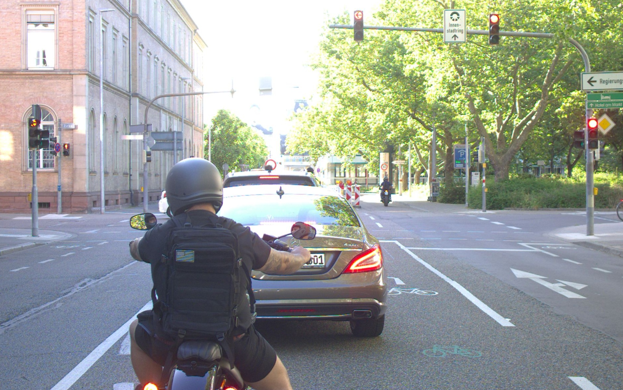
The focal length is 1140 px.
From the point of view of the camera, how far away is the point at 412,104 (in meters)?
73.7

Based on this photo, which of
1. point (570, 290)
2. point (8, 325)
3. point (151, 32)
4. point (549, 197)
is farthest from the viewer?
point (151, 32)

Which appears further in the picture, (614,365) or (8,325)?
(8,325)

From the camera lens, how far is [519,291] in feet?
51.1

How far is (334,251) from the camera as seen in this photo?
975 centimetres

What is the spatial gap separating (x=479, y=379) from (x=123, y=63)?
4819 cm

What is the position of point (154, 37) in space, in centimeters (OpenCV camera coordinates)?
(-886, -882, 6412)

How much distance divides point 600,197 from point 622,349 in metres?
42.7

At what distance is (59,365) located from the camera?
9.44 m

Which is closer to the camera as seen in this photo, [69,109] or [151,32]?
[69,109]

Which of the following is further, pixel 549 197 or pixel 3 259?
pixel 549 197

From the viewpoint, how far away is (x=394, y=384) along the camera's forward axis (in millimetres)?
8462

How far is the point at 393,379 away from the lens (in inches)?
341

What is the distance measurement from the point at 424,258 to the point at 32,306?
9615 millimetres

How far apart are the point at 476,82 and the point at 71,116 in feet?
64.1

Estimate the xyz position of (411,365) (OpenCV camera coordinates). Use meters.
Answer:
(0.81, 1.38, 9.32)

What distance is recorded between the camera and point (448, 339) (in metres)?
10.9

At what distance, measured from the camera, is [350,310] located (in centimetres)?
964

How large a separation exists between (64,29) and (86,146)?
5.06m

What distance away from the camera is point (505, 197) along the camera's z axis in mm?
55066

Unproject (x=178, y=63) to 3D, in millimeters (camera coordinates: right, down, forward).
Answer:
(-8750, -8627, 75201)

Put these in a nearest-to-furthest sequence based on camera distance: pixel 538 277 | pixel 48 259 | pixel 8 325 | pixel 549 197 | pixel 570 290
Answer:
pixel 8 325 → pixel 570 290 → pixel 538 277 → pixel 48 259 → pixel 549 197

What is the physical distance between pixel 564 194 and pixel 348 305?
45.1 meters
